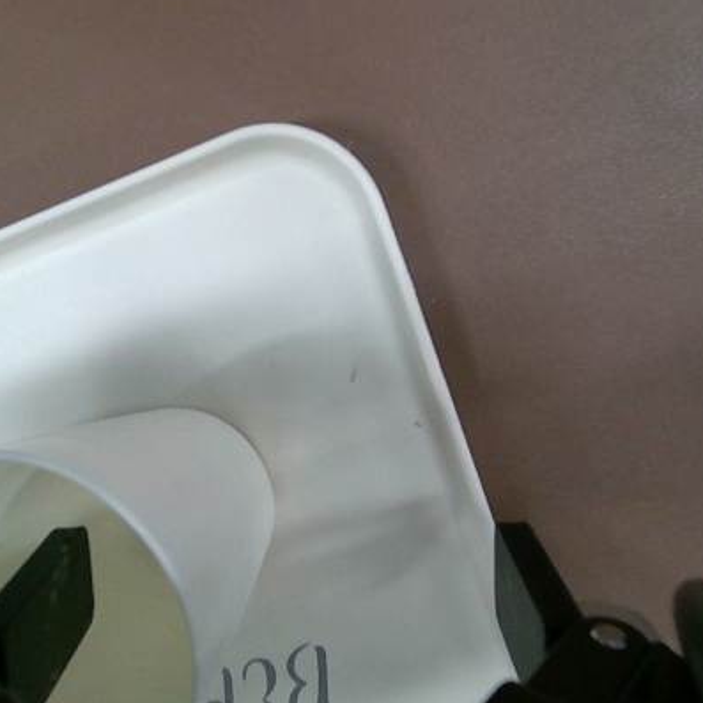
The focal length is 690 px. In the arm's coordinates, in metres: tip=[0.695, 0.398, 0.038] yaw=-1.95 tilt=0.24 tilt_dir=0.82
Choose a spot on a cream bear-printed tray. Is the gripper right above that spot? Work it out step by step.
Cream bear-printed tray: at (232, 284)
Spot straight below the gripper: (327, 486)
Offset right in the image ≈ -0.027 m
Offset up in the image ≈ 0.059 m
Image right, in the arm's axes = (cos(yaw), sin(yaw)) = (cos(-1.95), sin(-1.95)) = (-0.370, -0.929)
Image up, in the arm's axes = (-sin(yaw), cos(yaw)) = (0.929, -0.370)
Move = offset right × image right + offset up × image up = -0.027 × (-0.370, -0.929) + 0.059 × (0.929, -0.370) = (0.065, 0.003) m
Goal = tip + move = (0.695, 0.398) + (0.065, 0.003) = (0.760, 0.401) m
Length of the move = √(0.065² + 0.003²) = 0.065 m
Lined up (within 0.02 m)? 0.065 ≥ 0.02, so no
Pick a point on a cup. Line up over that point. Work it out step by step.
Cup: at (169, 494)
Spot straight below the gripper: (327, 486)
Offset right in the image ≈ -0.021 m
Offset up in the image ≈ 0.017 m
Image right, in the arm's axes = (cos(yaw), sin(yaw)) = (cos(-1.95), sin(-1.95)) = (-0.370, -0.929)
Image up, in the arm's axes = (-sin(yaw), cos(yaw)) = (0.929, -0.370)
Move = offset right × image right + offset up × image up = -0.021 × (-0.370, -0.929) + 0.017 × (0.929, -0.370) = (0.024, 0.013) m
Goal = tip + move = (0.695, 0.398) + (0.024, 0.013) = (0.719, 0.411) m
Length of the move = √(0.024² + 0.013²) = 0.027 m
Already lined up (within 0.02 m)? 0.027 ≥ 0.02, so no
